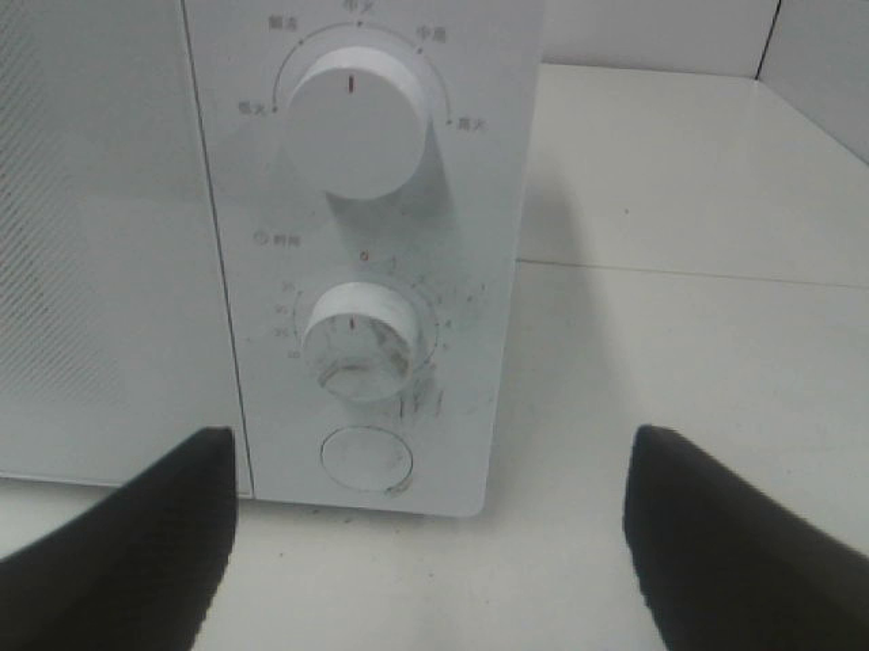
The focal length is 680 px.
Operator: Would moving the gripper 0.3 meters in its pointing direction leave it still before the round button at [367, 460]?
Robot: No
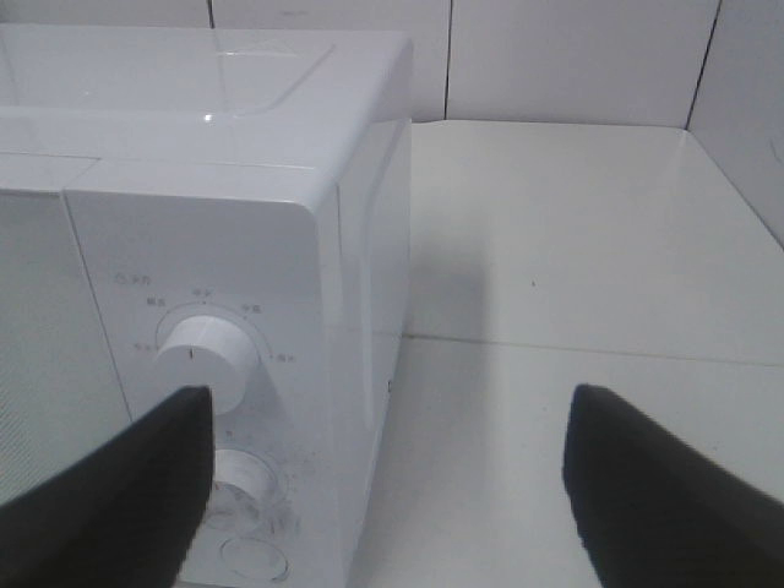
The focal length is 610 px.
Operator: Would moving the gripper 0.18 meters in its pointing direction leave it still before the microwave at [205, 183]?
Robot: No
